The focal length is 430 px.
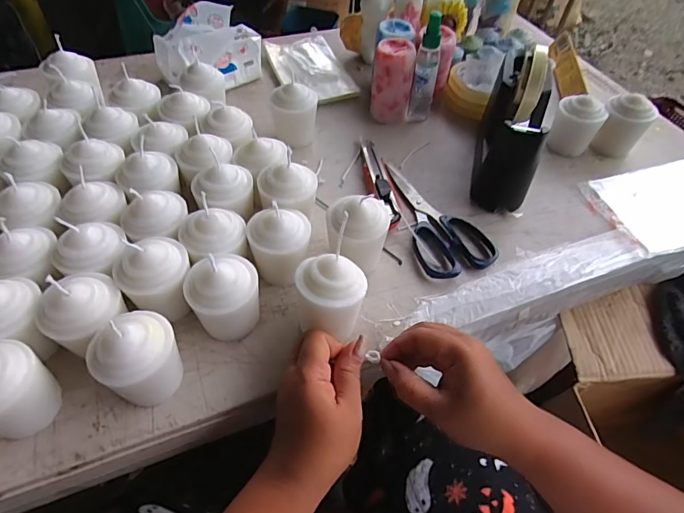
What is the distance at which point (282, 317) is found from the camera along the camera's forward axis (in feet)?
1.285

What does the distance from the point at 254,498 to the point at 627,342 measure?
0.463 metres

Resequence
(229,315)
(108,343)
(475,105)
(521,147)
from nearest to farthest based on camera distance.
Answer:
(108,343), (229,315), (521,147), (475,105)

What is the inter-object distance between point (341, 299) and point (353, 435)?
9.7 cm

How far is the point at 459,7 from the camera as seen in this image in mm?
624

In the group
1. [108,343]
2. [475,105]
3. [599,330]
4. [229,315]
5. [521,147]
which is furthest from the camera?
[475,105]

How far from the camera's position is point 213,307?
33.3 centimetres

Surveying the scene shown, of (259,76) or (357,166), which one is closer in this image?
(357,166)

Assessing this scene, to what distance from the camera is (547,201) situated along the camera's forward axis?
0.503 m

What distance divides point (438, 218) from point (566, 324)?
0.698 ft

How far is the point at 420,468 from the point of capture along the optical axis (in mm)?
455

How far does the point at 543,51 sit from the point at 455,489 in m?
0.454

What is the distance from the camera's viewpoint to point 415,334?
1.076ft

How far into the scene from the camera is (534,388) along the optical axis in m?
0.637

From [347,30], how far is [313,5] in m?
1.212

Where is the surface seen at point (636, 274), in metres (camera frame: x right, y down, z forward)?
(0.322, 0.019, 0.470)

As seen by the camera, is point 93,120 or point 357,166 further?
point 357,166

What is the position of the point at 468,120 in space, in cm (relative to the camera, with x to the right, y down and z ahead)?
(17.6, -19.0, 60.0)

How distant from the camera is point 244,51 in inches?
24.02

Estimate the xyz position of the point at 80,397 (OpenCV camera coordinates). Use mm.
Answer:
(-206, 111, 340)

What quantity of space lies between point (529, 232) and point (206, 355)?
0.357m

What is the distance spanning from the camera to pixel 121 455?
32.2 centimetres

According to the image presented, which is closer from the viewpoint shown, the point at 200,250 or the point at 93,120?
the point at 200,250
